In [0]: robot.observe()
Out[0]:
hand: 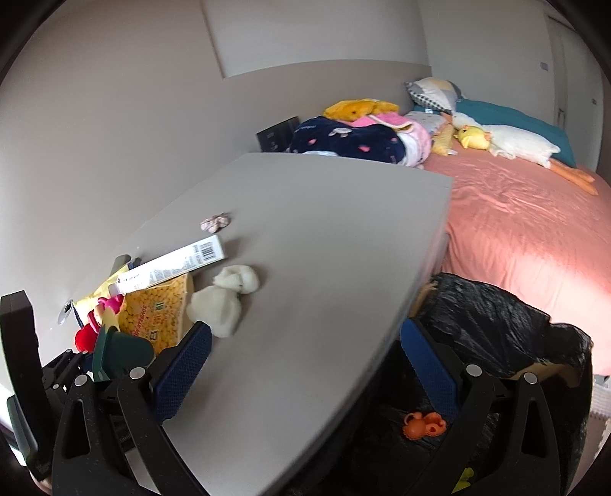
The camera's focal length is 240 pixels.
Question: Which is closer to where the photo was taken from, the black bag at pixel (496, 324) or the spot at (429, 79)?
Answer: Going with the black bag at pixel (496, 324).

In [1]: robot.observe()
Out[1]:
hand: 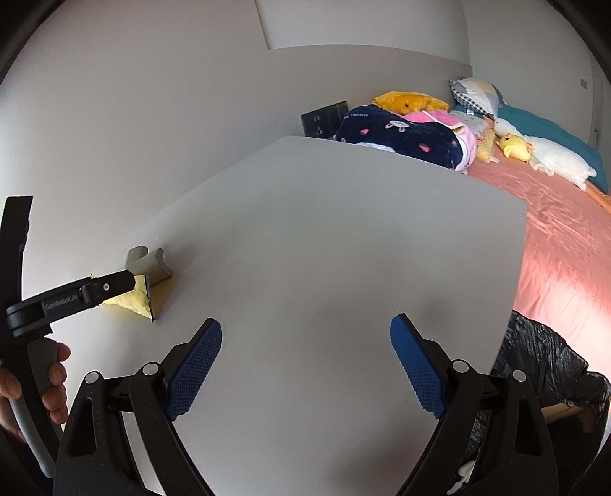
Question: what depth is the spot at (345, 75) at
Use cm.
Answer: Estimated at 49.4 centimetres.

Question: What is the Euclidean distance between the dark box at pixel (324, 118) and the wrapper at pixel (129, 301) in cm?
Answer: Roughly 56.4 centimetres.

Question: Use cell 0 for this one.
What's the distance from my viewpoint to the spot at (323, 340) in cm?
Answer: The depth is 16.7 centimetres.

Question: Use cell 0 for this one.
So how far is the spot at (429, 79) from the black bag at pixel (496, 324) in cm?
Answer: Around 186.1 centimetres, point to point.

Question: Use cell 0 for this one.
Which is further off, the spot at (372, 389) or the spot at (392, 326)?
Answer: The spot at (372, 389), I'd say.

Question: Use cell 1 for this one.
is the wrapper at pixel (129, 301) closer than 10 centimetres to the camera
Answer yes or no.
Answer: no

